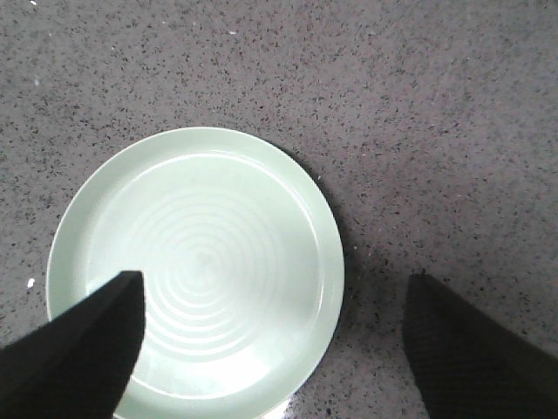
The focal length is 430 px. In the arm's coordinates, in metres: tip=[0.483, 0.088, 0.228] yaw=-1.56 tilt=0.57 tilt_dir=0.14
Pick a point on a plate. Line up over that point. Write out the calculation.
Plate: pixel (209, 236)
Spot straight below the gripper: (291, 287)
Error right in the image ≈ -0.056 m
Error up in the image ≈ 0.033 m
Image right, in the arm's axes = (cos(yaw), sin(yaw)) = (cos(-1.56), sin(-1.56)) = (0.011, -1.000)
Image up, in the arm's axes = (-sin(yaw), cos(yaw)) = (1.000, 0.011)
Move = error right * image right + error up * image up = -0.056 * (0.011, -1.000) + 0.033 * (1.000, 0.011) = (0.032, 0.056) m
Goal = tip + move = (0.483, 0.088) + (0.032, 0.056) = (0.515, 0.144) m
Distance to move = sqrt(0.032^2 + 0.056^2) = 0.064 m
Already lined up (within 0.02 m)? 0.064 >= 0.02, so no
